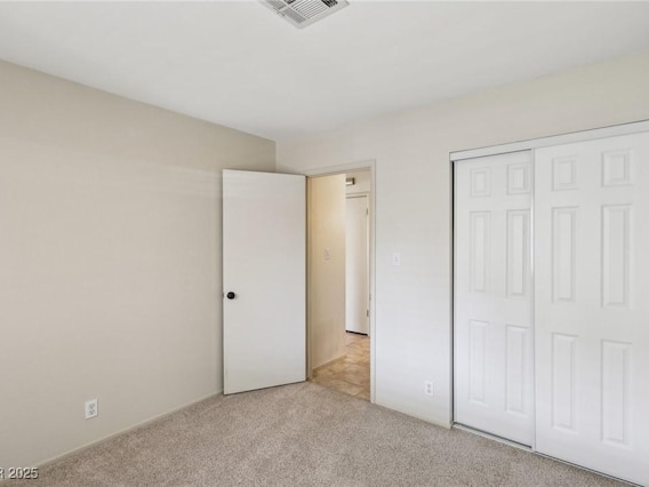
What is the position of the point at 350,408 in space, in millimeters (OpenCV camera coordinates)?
(219, 1375, 2883)

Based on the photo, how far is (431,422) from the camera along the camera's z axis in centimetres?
262

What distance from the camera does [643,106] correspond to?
5.99 feet

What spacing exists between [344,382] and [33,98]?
325 centimetres

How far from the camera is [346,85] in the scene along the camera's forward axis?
232 centimetres

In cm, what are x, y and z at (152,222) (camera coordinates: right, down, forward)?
(-132, -16, 275)

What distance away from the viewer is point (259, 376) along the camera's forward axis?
10.8ft

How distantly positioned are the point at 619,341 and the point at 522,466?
949mm

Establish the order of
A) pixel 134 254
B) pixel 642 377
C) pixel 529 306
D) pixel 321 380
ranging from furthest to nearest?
pixel 321 380
pixel 134 254
pixel 529 306
pixel 642 377

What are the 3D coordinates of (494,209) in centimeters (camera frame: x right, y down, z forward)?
(119, -24, 238)

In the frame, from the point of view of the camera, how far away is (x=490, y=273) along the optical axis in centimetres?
239

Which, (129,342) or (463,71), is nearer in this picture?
(463,71)

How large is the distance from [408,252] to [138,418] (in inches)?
95.2

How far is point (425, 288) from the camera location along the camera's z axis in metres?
2.65

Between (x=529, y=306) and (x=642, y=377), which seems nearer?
(x=642, y=377)

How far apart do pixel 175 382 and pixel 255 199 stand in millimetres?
1691

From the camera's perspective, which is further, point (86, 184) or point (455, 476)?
point (86, 184)

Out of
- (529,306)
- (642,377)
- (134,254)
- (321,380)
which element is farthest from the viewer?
(321,380)

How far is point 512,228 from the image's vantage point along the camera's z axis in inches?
91.0

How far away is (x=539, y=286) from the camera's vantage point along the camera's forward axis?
217 cm

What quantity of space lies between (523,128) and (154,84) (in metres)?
2.45

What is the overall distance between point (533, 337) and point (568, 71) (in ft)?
5.48

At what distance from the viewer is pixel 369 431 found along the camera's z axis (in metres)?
2.53
